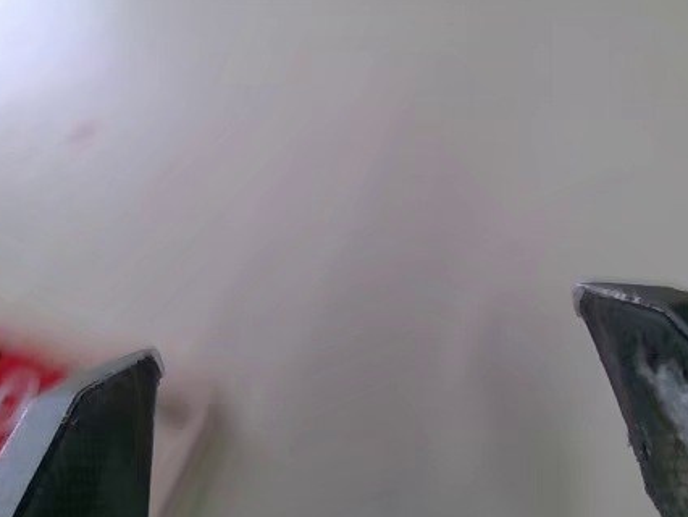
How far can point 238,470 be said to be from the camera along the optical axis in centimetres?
15.4

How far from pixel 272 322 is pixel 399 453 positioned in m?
0.051

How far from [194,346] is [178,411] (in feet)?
0.063

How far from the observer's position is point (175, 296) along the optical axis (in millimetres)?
183

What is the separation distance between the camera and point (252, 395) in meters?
0.166

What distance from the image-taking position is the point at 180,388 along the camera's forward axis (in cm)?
16.6

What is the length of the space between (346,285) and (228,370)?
0.042 m

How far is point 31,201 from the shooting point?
215 millimetres

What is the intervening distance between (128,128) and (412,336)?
0.129 m

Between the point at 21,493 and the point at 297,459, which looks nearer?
the point at 21,493

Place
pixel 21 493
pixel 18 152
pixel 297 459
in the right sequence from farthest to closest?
1. pixel 18 152
2. pixel 297 459
3. pixel 21 493

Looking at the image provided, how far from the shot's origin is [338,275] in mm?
188

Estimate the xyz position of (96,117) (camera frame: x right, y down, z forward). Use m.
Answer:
(-0.093, -0.053, 0.237)

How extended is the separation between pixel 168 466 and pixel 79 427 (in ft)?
0.295

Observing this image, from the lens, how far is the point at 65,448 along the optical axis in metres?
0.068

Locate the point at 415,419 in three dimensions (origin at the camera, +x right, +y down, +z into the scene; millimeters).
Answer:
(18, 41, 160)

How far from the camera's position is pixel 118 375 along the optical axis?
8.6 cm

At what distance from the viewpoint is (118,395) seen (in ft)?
0.278

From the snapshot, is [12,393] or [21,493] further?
[12,393]

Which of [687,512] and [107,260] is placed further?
[107,260]

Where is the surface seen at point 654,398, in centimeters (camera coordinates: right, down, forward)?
(3.9, 1.8, 8.2)

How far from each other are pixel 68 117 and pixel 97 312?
0.099 metres

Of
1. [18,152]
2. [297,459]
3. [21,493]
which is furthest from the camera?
[18,152]
